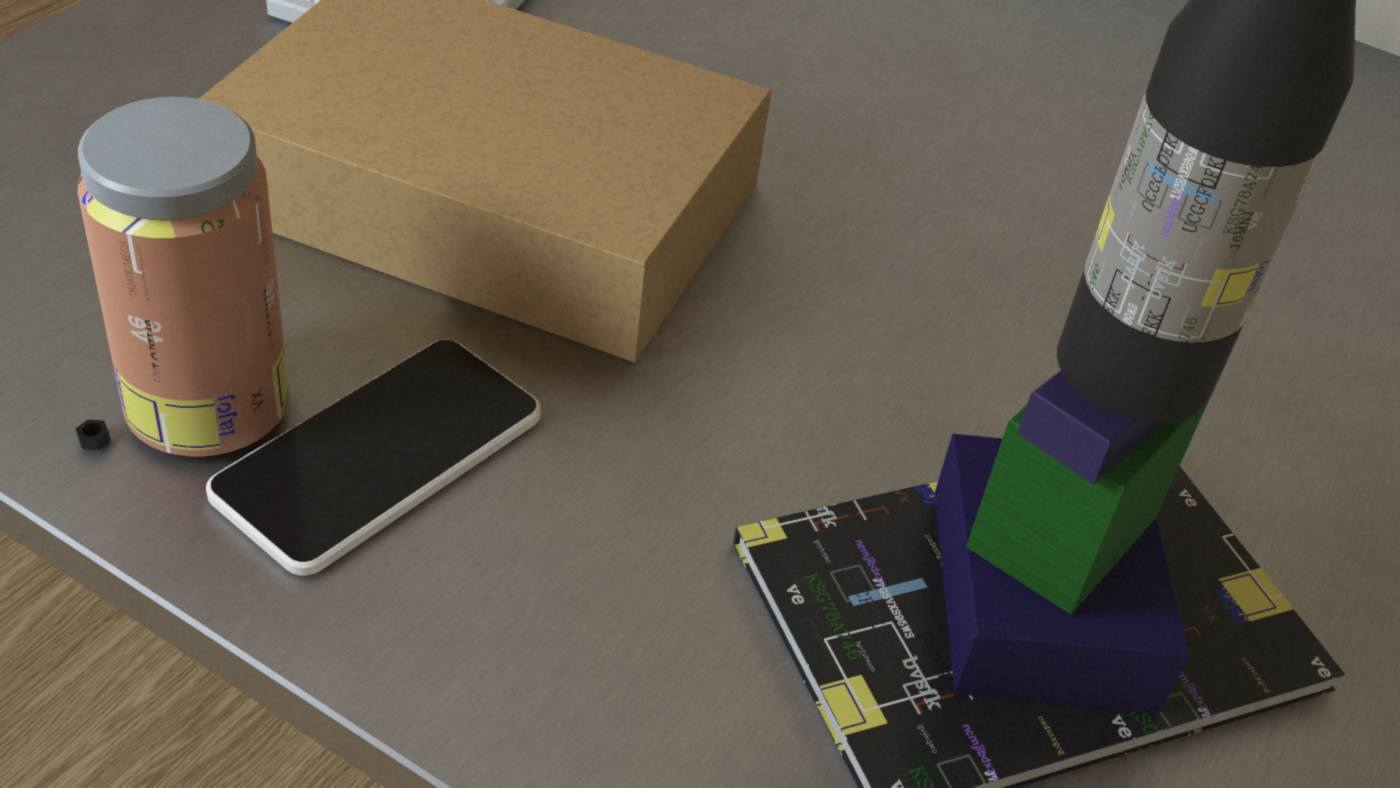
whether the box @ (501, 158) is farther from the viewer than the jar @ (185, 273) yes
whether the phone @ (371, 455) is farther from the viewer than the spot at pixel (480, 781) yes
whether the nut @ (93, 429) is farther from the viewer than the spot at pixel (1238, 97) yes
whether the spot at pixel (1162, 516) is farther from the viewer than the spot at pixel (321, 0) no
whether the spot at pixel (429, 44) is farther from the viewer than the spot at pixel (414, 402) yes
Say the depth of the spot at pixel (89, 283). Around 80.2 centimetres.
